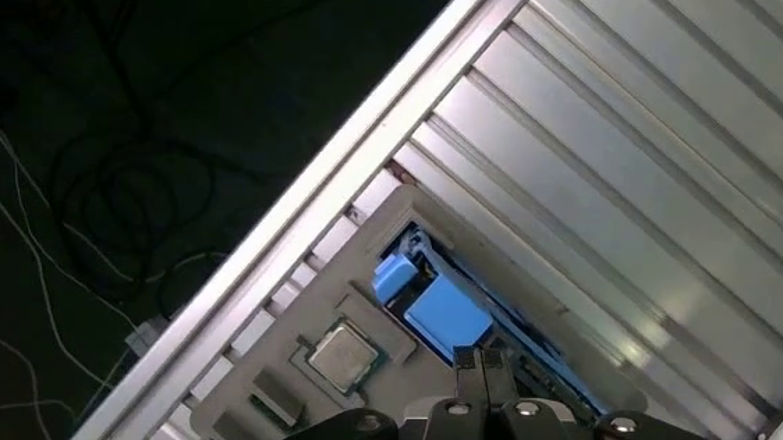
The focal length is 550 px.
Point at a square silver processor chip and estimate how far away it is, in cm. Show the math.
Location: (342, 357)
Opposite edges: (322, 338), (364, 376)
Apparent span = sqrt((364 - 322)^2 + (376 - 338)^2) = 57 px
True span: about 3.5 cm
Distance = focal length * true span / apparent span = 550 * 3.5 / 57 = 33.8 cm
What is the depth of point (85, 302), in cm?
118.1
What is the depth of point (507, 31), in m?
0.365
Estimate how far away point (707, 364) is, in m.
0.365
